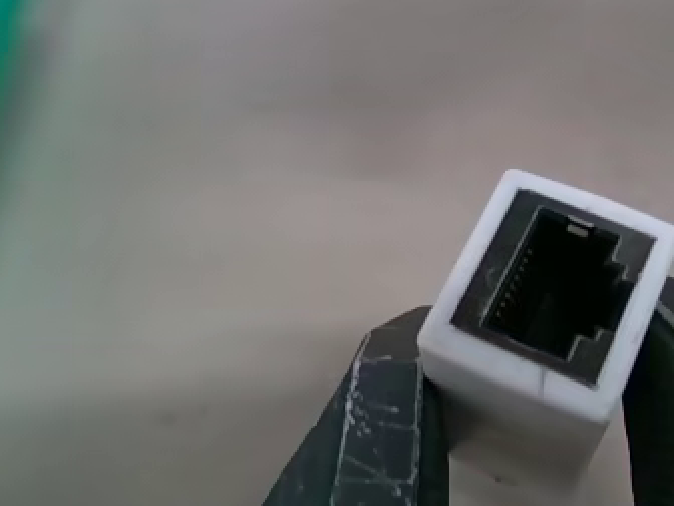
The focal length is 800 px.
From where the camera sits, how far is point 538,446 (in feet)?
0.27

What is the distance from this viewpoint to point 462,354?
73 millimetres

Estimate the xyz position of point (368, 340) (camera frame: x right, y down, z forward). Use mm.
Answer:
(4, 9, 84)

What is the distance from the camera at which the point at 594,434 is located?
0.07 metres

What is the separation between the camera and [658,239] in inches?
3.01

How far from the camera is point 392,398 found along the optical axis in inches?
2.86

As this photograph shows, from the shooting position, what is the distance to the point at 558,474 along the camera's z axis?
0.09m

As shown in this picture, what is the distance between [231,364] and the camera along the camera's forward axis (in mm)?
107

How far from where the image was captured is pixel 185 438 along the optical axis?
10.2cm

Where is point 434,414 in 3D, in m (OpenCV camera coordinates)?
(0.009, 0.015, 0.074)

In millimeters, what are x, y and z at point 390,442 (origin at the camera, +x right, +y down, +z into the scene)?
(5, 16, 67)

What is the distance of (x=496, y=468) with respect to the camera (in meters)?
0.09
